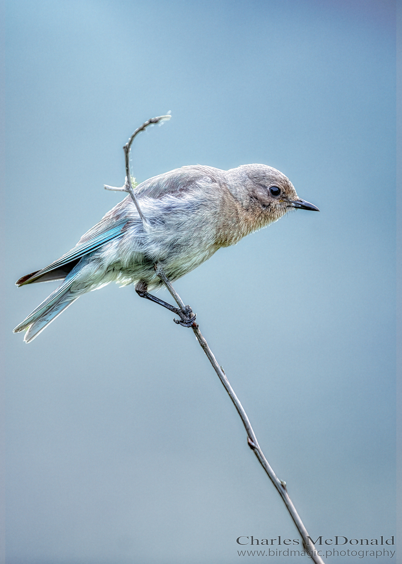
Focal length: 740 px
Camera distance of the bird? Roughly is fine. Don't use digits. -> thirty-six centimetres
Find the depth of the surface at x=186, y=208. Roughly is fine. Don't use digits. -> thirty-six centimetres
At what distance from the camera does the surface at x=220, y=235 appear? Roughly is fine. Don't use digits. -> thirty-seven centimetres
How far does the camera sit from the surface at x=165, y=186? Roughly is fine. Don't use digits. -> thirty-eight centimetres
